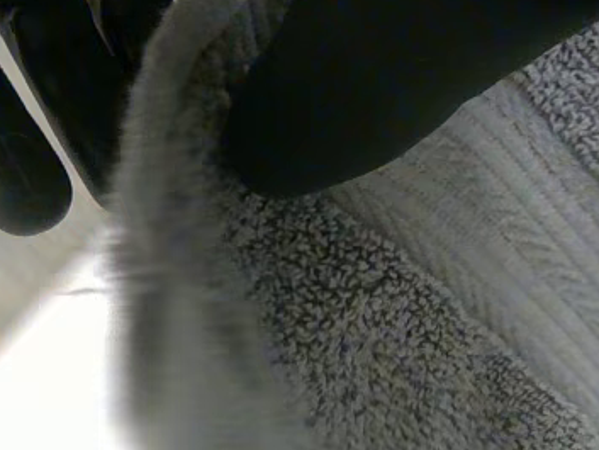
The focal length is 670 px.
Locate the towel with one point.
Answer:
[440, 374]

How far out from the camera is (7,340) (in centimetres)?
68.0

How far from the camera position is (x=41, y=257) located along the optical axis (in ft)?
2.24

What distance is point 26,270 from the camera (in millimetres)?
678

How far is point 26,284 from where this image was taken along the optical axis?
0.68 meters

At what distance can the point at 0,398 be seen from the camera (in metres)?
0.62

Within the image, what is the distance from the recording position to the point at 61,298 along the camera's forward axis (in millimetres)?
670
